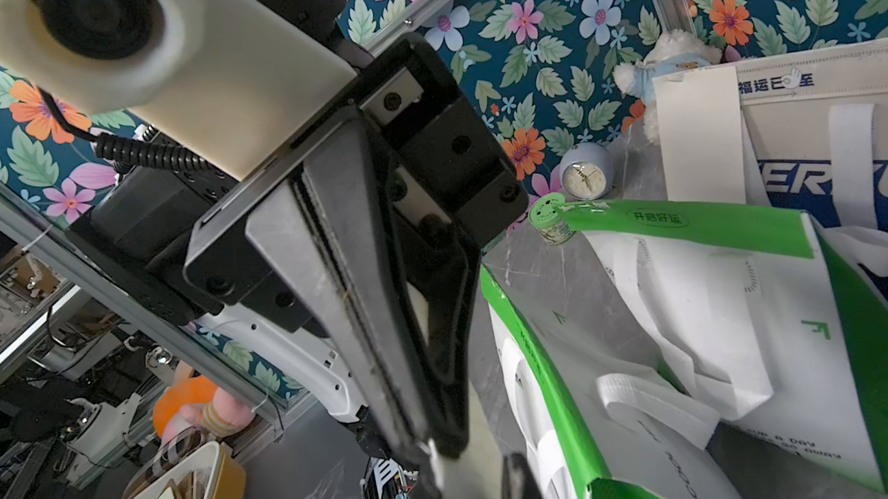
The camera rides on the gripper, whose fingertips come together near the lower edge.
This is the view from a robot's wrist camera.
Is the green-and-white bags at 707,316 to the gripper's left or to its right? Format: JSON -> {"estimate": "right"}
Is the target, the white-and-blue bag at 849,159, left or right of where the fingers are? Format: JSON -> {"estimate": "right"}
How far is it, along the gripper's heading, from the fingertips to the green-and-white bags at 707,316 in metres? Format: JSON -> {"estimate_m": 0.192}
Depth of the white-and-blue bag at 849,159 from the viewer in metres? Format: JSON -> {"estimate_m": 0.333}
